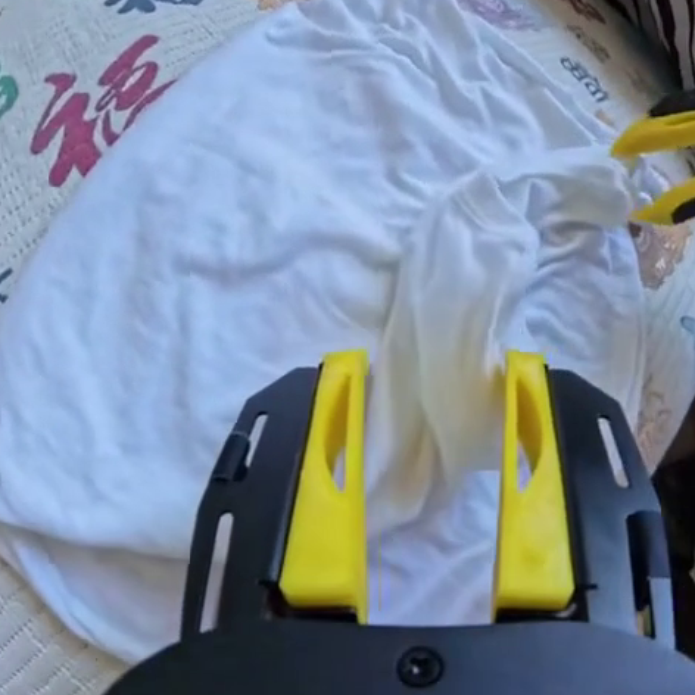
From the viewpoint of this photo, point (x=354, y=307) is 0.217 m away.
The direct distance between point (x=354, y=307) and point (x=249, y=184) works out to 0.092 m.
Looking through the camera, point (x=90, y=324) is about 0.186 m away.
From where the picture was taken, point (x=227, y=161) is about 0.224 m away.
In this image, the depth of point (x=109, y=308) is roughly 0.190 m.
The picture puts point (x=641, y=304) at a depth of 0.274 m.
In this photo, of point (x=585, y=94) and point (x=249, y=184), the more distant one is point (x=585, y=94).
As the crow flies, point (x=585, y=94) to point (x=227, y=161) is 0.389 m.
